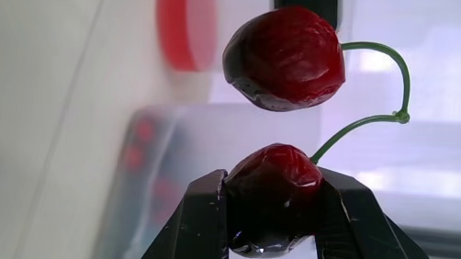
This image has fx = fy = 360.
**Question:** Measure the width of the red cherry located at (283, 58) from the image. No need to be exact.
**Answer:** 0.03m

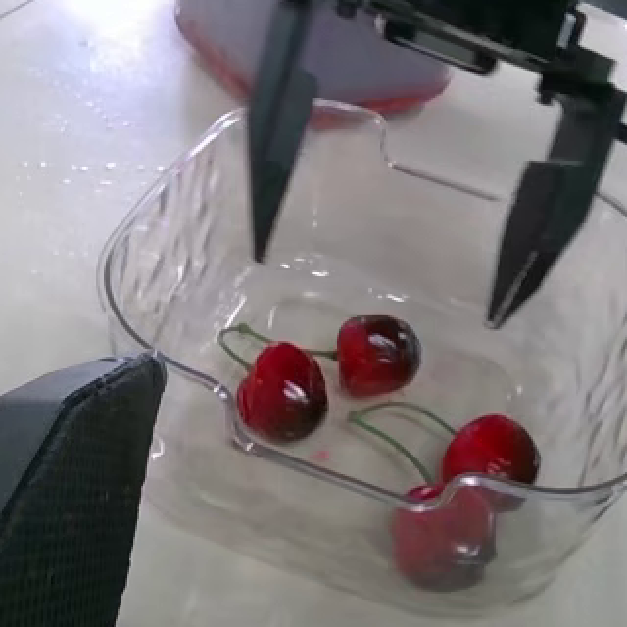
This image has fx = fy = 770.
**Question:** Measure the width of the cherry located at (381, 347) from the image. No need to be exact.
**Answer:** 0.03m

